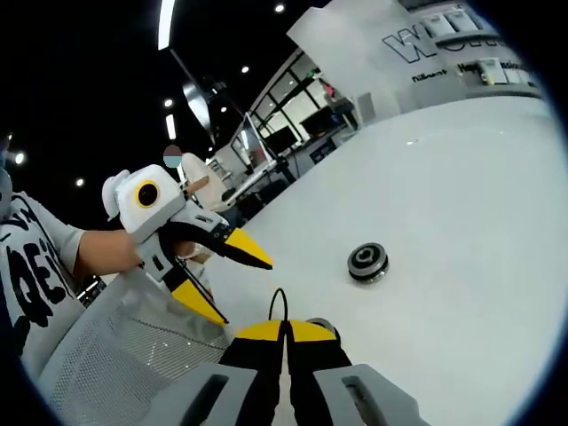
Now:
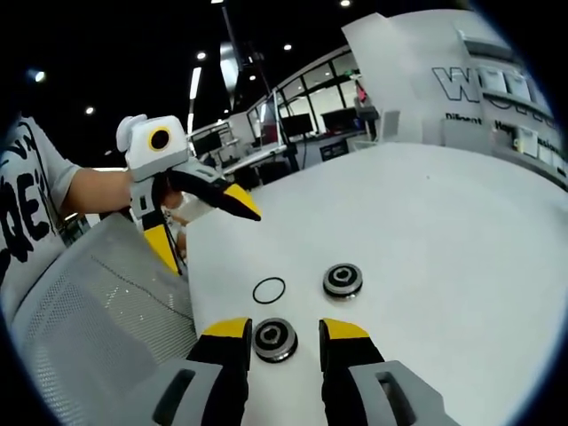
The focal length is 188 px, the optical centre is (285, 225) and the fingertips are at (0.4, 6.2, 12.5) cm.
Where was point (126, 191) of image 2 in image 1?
[134, 252]
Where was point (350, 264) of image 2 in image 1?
[369, 243]
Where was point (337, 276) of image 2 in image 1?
[360, 258]
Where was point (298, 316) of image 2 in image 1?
[331, 309]
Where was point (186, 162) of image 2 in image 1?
[185, 208]
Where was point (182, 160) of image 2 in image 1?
[179, 207]
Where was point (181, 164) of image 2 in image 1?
[179, 212]
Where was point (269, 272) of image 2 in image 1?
[292, 278]
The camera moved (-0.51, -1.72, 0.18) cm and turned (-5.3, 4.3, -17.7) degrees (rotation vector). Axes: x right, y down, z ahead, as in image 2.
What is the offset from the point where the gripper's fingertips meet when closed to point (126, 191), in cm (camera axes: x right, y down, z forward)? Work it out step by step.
Same point in image 1: (134, 252)
Lens distortion: too large to triangulate
Estimated depth ≈ 17.7 cm
Right of the camera ≈ -20.8 cm
Down from the camera ≈ -4.5 cm
Offset = (right, down, depth) − fingertips = (-20.8, -4.5, 17.7) − (0.4, 6.2, 12.5) = (-21.2, -10.7, 5.2) cm
Between the fingers? no
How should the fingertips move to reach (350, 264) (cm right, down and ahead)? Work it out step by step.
Same point in image 1: (369, 243)
Lens distortion: small
Without the rotation = (369, 243) rotated by (5.3, -4.3, 17.7) degrees = (346, 247)
Shift in y = 247 − 264 = -17 px
Pixels from centre = 247 − 225 = 22 px
Depth = (focal length × move down − pixels from centre × move ahead) ÷ shift = (188 × (-1.72) − 22 × 0.18) ÷ (-17) = (-323.36 − 3.96) ÷ (-17) = -327.32 ÷ (-17) = 19.3 cm
Right of the camera ≈ 6.9 cm
Down from the camera ≈ 4.3 cm
Offset = (right, down, depth) − fingertips = (6.9, 4.3, 19.3) − (0.4, 6.2, 12.5) = (6.5, -1.9, 6.8) cm
Between the fingers? no
